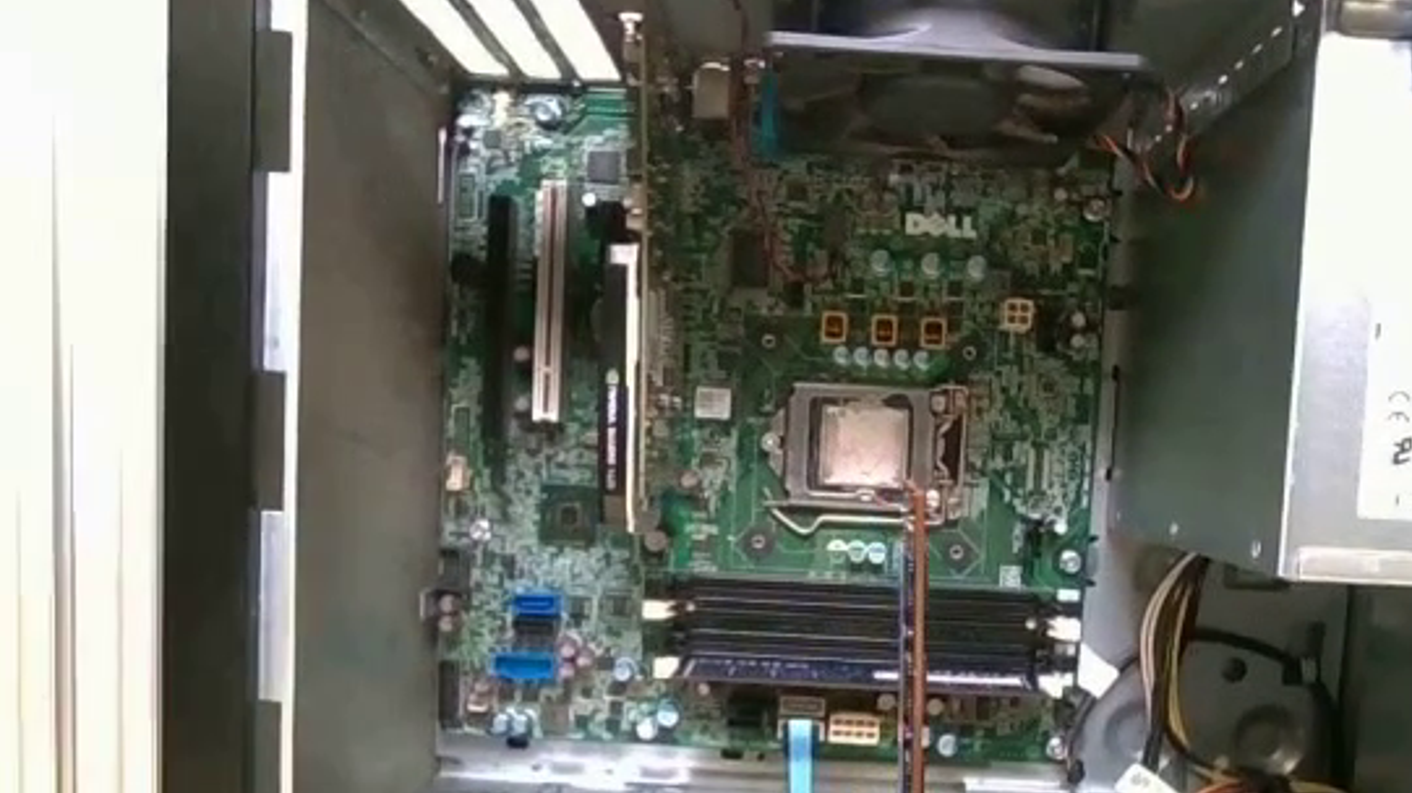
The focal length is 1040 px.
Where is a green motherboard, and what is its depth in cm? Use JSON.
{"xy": [857, 327], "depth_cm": 38.4}
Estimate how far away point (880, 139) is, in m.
0.31
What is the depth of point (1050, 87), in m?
0.26
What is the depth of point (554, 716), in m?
0.39
